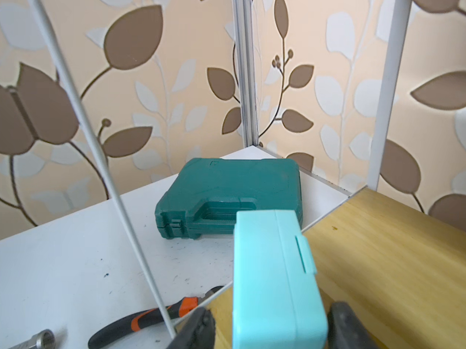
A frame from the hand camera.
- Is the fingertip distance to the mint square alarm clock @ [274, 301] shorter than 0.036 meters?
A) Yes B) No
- A)
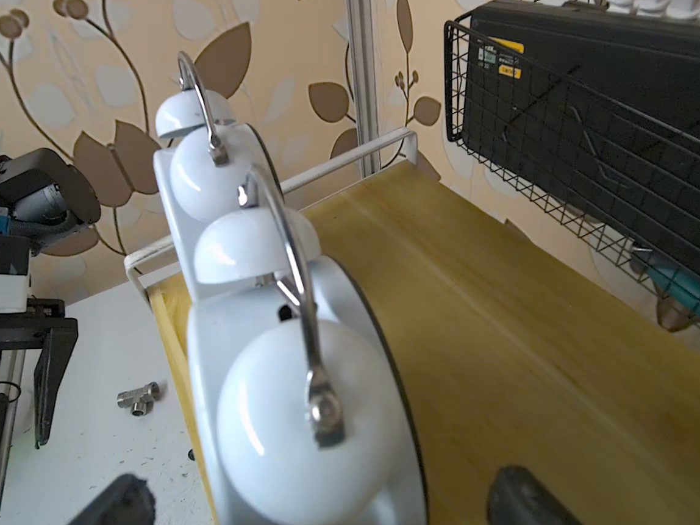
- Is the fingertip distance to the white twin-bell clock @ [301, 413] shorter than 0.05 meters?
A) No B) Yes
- B)
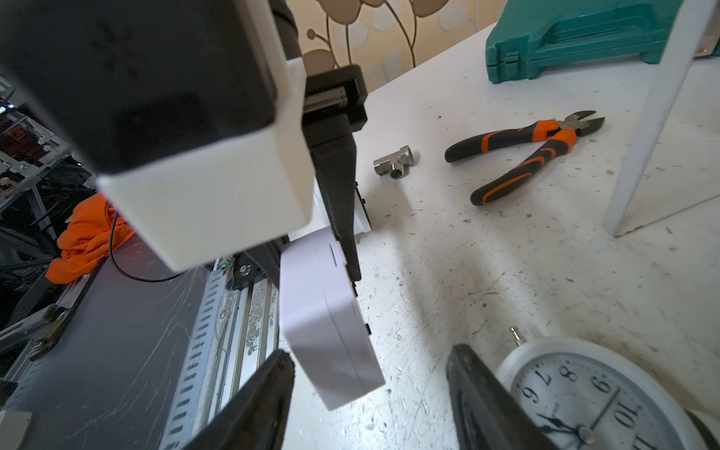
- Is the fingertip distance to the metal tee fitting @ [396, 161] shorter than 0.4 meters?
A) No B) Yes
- B)
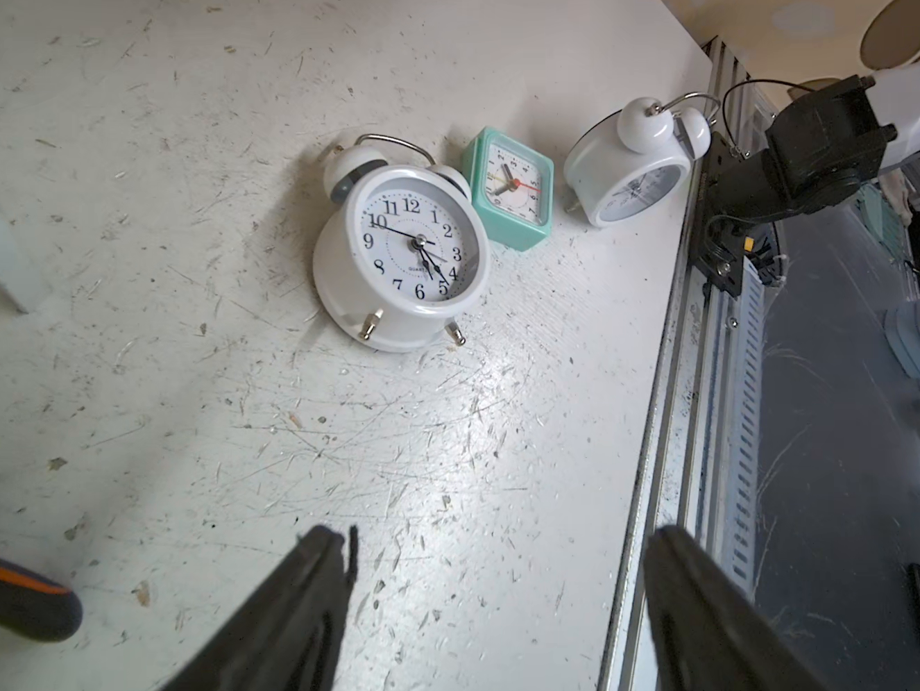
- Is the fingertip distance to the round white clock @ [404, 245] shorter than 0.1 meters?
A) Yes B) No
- B)
